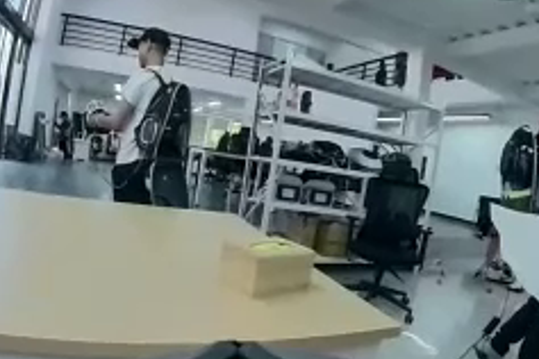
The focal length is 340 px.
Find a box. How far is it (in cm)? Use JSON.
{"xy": [269, 266], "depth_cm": 58.8}
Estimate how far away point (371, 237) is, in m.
2.439
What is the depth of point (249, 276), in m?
0.587
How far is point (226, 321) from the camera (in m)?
0.483
